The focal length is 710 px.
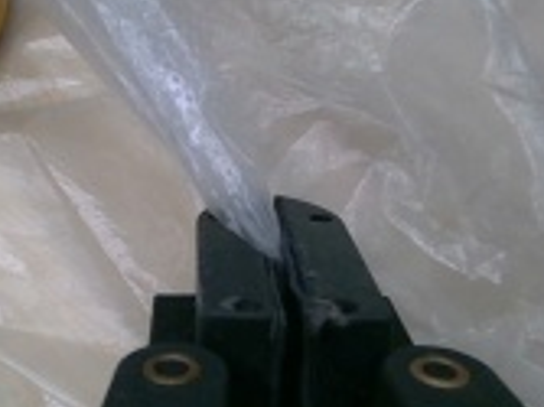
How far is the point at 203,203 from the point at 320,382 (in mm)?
41

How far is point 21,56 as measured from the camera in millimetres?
138

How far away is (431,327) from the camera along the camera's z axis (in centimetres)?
9.8

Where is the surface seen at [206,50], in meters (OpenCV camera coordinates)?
(-0.012, -0.027, 0.122)

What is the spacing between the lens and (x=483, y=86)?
114 millimetres

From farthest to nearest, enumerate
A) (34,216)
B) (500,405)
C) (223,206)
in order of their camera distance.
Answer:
(34,216) > (223,206) > (500,405)

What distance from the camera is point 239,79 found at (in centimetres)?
11.9

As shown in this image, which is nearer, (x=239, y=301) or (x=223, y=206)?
(x=239, y=301)

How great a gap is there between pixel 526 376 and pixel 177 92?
62 mm

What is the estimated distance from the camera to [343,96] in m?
0.12

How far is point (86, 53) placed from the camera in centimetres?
13.0

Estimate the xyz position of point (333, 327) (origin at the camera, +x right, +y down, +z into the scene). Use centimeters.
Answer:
(0.6, 1.2, 7.0)

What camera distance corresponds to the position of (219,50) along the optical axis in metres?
0.12

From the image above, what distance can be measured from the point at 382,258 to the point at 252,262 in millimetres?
25

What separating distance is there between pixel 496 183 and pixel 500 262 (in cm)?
1.2

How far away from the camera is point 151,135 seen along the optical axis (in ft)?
0.39

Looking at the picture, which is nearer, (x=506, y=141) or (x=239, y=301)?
(x=239, y=301)
